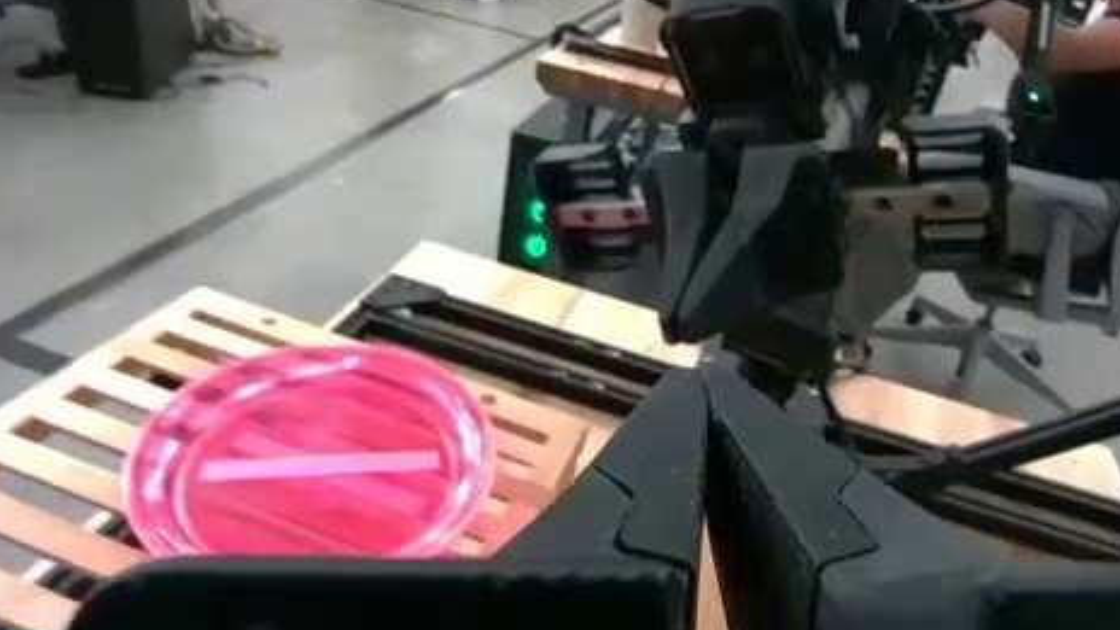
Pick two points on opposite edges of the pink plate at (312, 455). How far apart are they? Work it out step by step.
True size ≈ 15.6 cm
Edges: (136, 448), (493, 452)
Apparent size = sqrt((493 - 136)^2 + (452 - 448)^2) = 357 px
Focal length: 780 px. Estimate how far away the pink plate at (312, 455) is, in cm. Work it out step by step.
Distance from the camera = focal length * true size / apparent size = 780 * 15.6 / 357 = 34.1 cm
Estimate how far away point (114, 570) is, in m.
0.307
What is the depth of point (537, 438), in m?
0.423
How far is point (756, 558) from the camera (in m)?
0.075
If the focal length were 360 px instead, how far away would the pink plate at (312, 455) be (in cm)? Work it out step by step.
Distance from the camera = focal length * true size / apparent size = 360 * 15.6 / 357 = 15.7 cm
